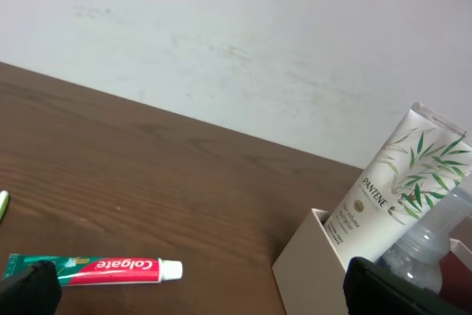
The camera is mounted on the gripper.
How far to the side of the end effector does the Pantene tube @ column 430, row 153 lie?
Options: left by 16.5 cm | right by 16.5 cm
right by 16.5 cm

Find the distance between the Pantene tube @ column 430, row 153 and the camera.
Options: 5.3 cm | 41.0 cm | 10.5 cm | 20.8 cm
20.8 cm

